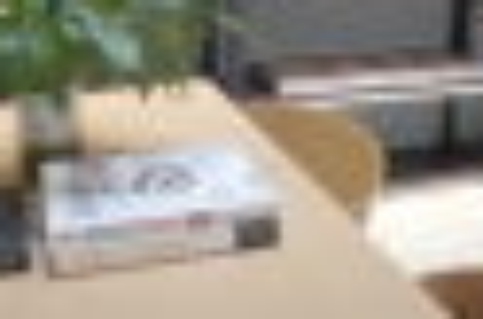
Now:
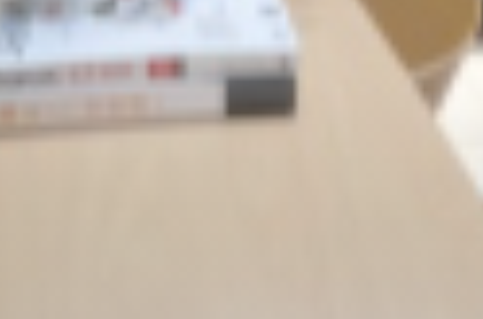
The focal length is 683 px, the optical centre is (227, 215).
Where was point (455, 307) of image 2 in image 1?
out of view
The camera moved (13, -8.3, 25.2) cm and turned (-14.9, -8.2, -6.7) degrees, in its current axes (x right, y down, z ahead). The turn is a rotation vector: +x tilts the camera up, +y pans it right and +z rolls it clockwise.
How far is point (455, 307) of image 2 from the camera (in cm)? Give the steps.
In image 1: out of view, so can't triangulate
Depth by eye ≈ 38.0 cm
